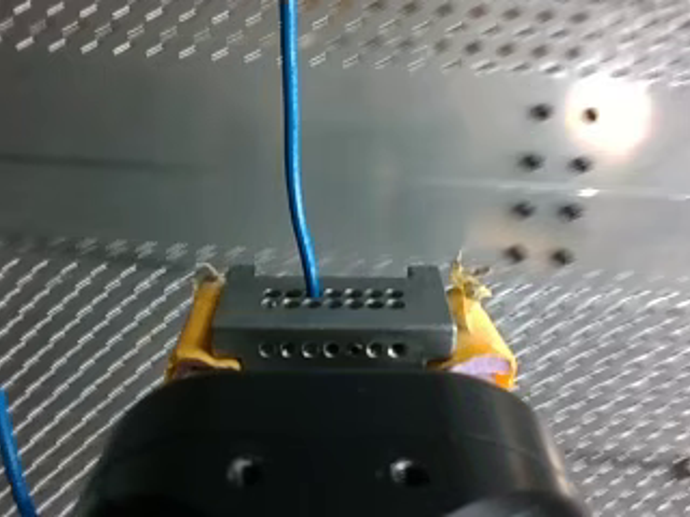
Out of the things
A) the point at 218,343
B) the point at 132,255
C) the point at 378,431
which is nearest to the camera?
the point at 378,431

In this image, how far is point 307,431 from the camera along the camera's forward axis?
0.253ft

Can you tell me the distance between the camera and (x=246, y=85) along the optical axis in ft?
1.309

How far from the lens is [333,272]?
0.436 meters

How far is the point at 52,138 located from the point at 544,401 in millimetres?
378

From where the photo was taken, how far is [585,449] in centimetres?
47.5

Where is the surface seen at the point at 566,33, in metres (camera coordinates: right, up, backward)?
(0.131, 0.134, -0.390)

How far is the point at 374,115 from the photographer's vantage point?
1.327 feet

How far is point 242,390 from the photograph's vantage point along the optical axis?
8.4cm

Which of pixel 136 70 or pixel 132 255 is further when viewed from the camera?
pixel 132 255

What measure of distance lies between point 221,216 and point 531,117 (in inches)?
8.15

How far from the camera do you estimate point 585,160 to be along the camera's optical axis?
41.3 centimetres

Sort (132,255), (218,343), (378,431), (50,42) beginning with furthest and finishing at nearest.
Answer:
(132,255) > (50,42) > (218,343) > (378,431)

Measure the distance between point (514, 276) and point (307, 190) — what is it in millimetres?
150

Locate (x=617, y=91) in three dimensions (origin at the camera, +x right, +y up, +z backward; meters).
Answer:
(0.166, 0.102, -0.400)

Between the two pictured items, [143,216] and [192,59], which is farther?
[143,216]

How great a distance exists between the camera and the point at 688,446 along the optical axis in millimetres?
475

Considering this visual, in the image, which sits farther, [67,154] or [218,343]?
[67,154]

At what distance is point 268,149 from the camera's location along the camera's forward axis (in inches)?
16.18

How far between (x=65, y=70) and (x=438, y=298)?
354 millimetres

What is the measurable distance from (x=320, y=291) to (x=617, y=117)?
0.340 metres

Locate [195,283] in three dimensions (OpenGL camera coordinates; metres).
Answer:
(-0.102, -0.017, -0.438)

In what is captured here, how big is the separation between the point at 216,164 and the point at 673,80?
0.285m
